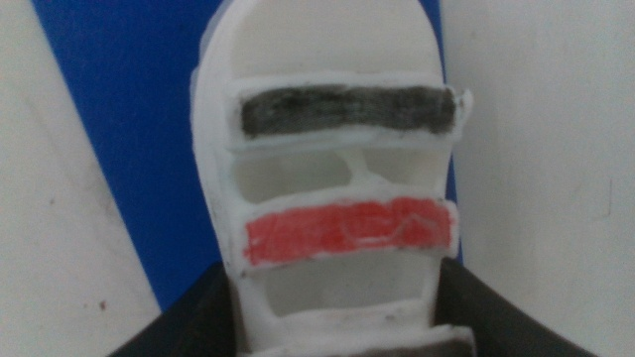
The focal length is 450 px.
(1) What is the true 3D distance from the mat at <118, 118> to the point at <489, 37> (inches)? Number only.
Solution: 4.3
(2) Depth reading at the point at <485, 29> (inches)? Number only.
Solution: 5.3
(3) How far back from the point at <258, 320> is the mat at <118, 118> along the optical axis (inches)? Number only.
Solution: 1.0
